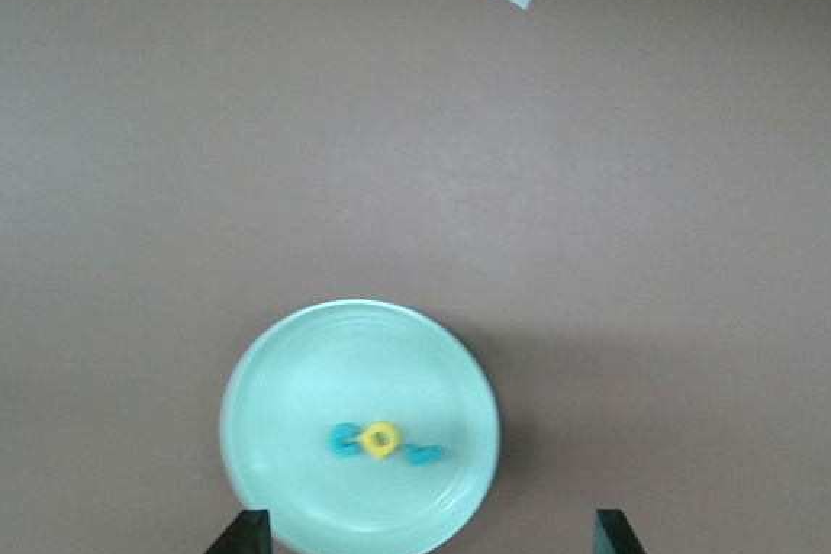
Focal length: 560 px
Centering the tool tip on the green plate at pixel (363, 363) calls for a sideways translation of 3 inches left.
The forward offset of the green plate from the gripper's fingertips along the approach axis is 10 inches.
